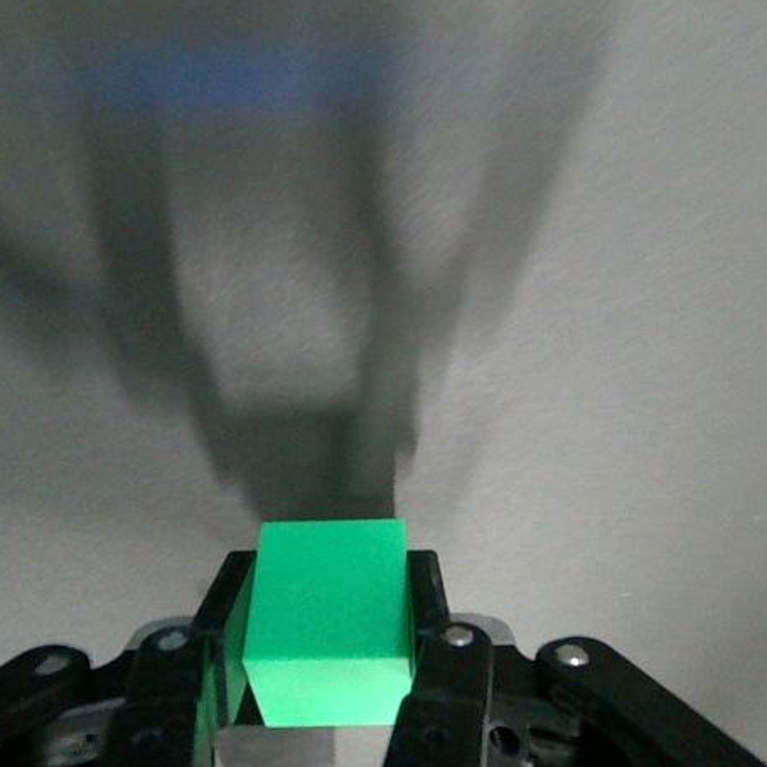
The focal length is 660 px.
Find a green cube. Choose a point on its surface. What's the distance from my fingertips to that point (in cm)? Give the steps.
Where the fingertips would meet: at (333, 616), depth ≈ 16.4 cm
Green cube: at (326, 658), depth ≈ 12.5 cm
Ahead = object depth − fingertip depth = 12.5 − 16.4 = -3.9 cm
Right of the fingertips ≈ 0.1 cm
Down from the fingertips ≈ -0.7 cm
Distance = √(ahead² + right² + down²) = √((-3.9)² + 0.1² + (-0.7)²) = 4.0 cm
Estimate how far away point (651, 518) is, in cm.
18.7
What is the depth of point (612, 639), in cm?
22.9
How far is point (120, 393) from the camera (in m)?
0.150
